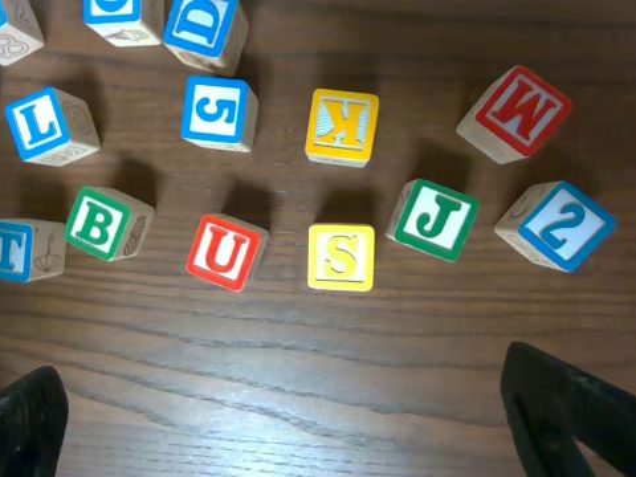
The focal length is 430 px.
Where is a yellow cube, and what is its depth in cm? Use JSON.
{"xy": [341, 265], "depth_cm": 19.9}
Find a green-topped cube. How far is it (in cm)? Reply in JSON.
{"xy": [431, 223], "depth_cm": 19.2}
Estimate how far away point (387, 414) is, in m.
0.230
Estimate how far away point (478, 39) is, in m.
0.213
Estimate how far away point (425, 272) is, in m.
0.223
